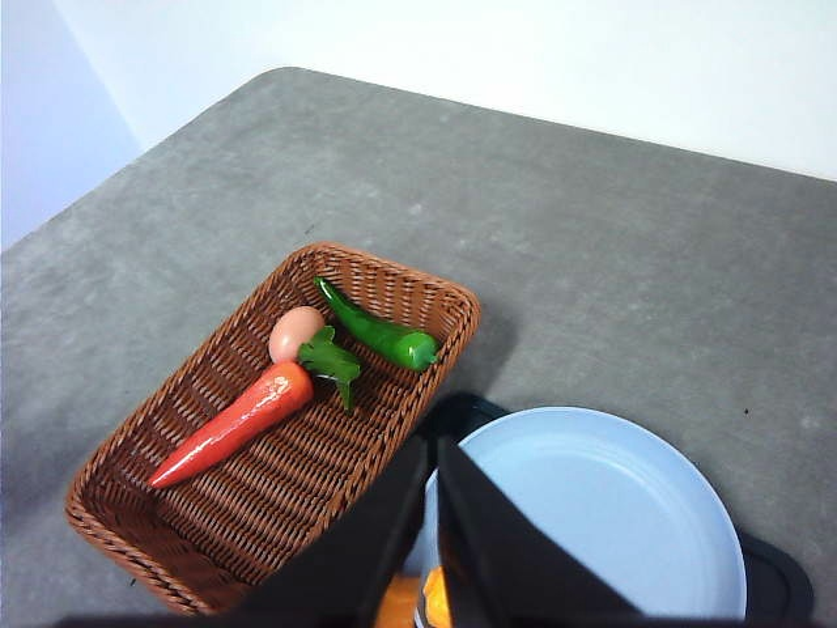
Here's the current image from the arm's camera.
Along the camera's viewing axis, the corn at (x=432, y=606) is thirty-six centimetres out.
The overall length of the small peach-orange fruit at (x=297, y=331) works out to six centimetres.
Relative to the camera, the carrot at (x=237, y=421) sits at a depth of forty-five centimetres.
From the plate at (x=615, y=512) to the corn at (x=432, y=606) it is fourteen centimetres.
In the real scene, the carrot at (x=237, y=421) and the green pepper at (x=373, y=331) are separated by thirteen centimetres, point to point.
